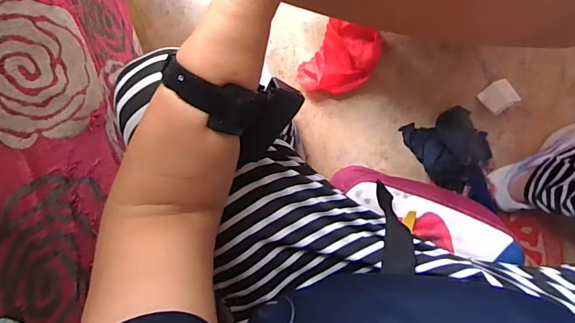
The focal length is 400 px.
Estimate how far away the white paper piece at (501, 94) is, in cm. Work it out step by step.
Edges: (485, 108), (513, 87)
Physical span ≈ 6.7 cm
Span in the image = √((513 - 485)² + (108 - 87)²) = 35 px
Distance = focal length · physical span / span in the image = 400 · 6.7 / 35 = 76.6 cm
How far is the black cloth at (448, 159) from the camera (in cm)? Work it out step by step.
Edges: (399, 128), (496, 211)
Physical span ≈ 24.4 cm
Span in the image = √((496 - 399)² + (211 - 128)²) = 128 px
Distance = focal length · physical span / span in the image = 400 · 24.4 / 128 = 76.2 cm
